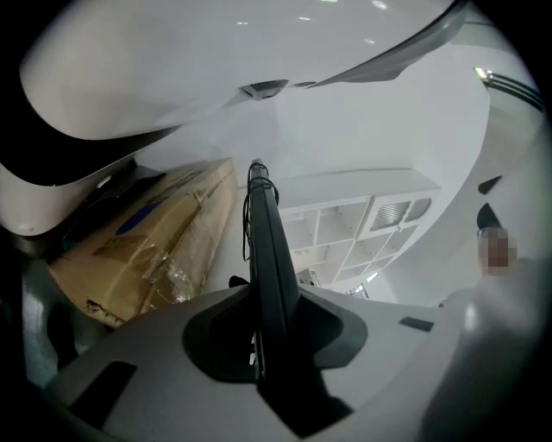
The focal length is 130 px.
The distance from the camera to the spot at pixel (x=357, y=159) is 60.0 centimeters.
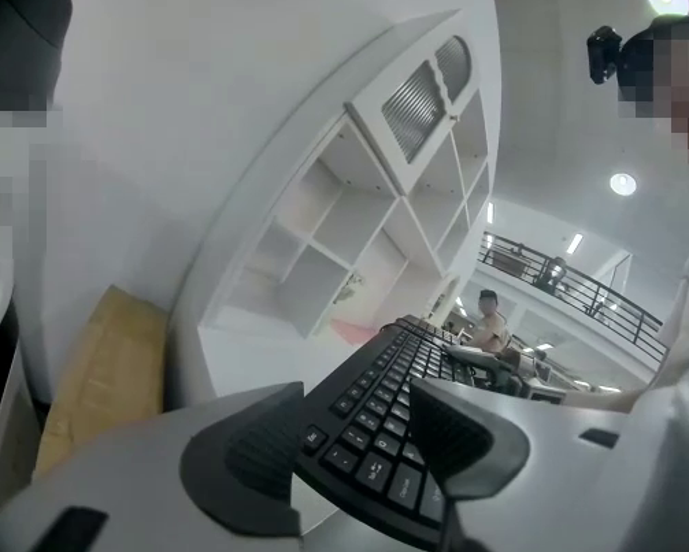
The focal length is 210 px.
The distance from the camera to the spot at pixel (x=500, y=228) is 419.3 centimeters.
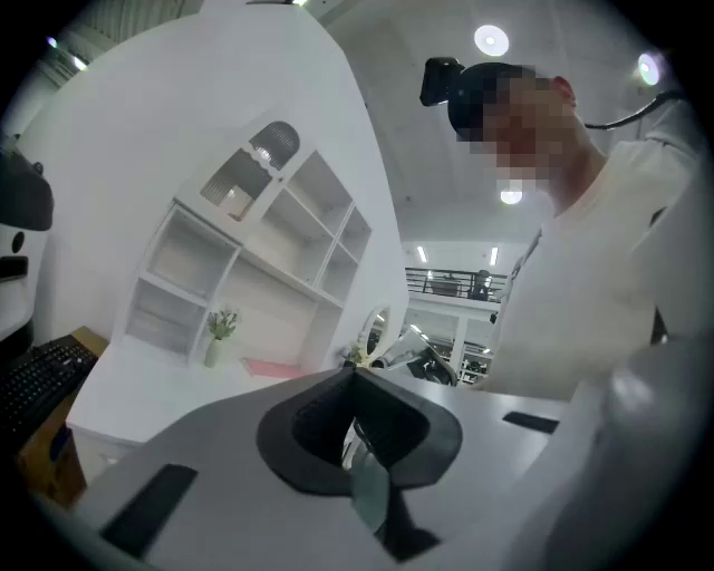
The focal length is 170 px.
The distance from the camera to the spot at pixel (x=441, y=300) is 387.0 centimeters.
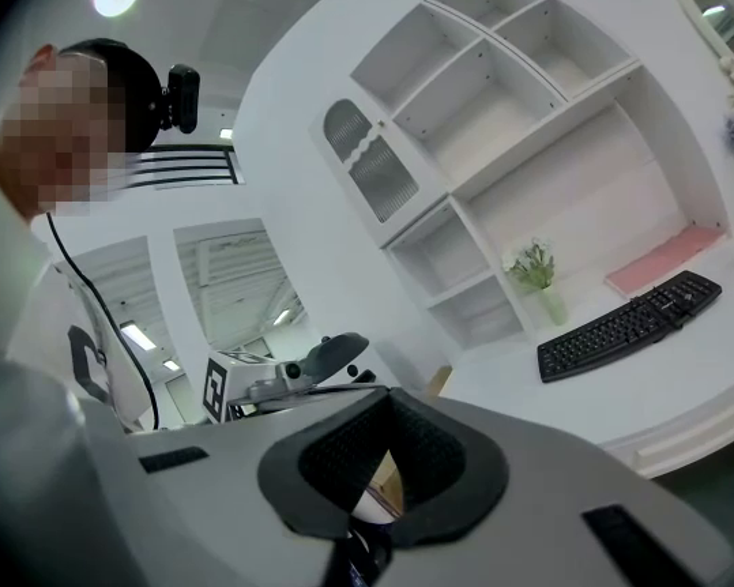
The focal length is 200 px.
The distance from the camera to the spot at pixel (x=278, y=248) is 169.4 centimeters.
